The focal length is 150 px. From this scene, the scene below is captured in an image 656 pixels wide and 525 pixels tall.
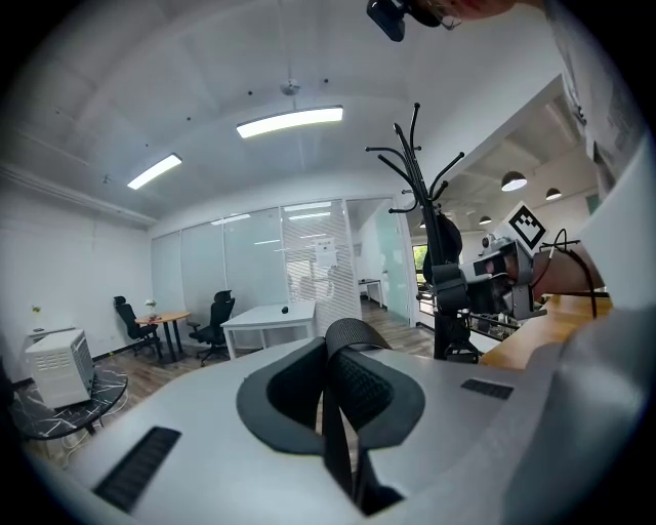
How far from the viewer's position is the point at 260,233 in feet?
8.230

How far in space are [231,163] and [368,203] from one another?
2.776 metres

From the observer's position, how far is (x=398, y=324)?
2787 millimetres

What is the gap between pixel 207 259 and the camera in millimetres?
2463

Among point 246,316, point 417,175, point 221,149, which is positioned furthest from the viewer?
point 221,149

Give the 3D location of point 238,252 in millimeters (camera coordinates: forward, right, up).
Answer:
(2481, -1500, 175)

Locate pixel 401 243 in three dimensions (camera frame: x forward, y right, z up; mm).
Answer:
(2547, 1346, 340)

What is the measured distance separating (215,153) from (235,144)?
447 mm

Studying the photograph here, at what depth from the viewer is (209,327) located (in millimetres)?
1956

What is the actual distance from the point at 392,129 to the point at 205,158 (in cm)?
344.5

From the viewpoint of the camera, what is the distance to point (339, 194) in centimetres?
258.7

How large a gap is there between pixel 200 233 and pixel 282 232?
5.516 feet

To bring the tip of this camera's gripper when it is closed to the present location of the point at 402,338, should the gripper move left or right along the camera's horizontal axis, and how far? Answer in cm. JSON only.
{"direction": "right", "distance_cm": 123.0}

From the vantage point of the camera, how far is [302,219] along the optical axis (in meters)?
2.543

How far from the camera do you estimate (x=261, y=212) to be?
2528mm

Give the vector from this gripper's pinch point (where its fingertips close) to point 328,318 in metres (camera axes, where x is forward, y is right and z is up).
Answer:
(2.407, 0.055, -0.885)

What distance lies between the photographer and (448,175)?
1480mm

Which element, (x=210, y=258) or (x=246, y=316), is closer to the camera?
(x=246, y=316)

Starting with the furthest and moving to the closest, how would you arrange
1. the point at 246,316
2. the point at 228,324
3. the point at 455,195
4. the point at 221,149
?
the point at 455,195, the point at 221,149, the point at 246,316, the point at 228,324

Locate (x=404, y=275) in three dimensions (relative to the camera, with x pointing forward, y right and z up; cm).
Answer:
(258.7, 142.6, -22.5)

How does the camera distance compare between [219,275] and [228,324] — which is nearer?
[228,324]

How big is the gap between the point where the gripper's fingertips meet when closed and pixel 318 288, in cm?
243.0

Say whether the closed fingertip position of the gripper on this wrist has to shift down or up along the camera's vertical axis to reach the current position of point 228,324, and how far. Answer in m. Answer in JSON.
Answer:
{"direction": "down", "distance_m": 0.613}

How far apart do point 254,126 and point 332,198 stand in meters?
1.610

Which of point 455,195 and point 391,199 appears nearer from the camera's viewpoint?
point 391,199

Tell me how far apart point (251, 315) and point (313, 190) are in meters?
2.225

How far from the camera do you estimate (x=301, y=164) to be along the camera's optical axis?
2583 millimetres
